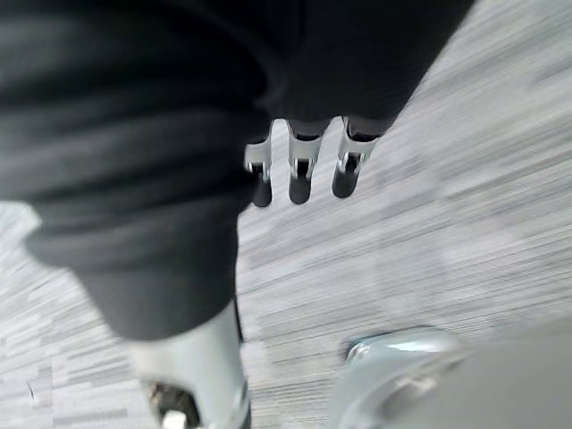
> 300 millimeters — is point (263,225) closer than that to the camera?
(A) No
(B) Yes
A
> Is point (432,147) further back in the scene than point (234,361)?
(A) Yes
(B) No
A
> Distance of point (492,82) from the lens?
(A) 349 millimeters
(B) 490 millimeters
B
